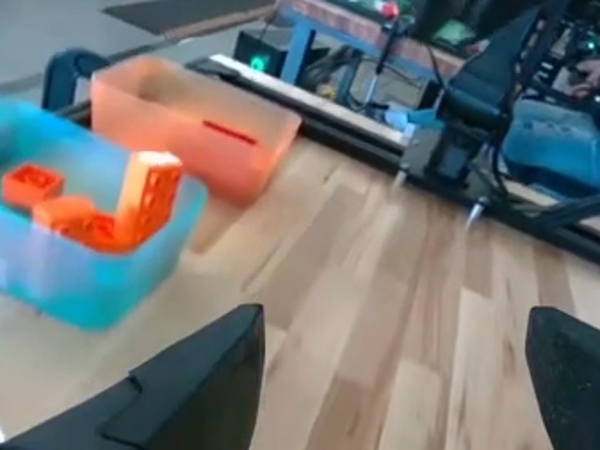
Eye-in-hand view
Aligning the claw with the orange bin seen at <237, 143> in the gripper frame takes 5 in to the left and 2 in down.
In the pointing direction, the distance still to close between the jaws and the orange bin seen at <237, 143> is 17 in.
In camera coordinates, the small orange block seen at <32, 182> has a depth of 17 in.
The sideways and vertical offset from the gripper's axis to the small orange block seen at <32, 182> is 10 in to the left and 2 in down.
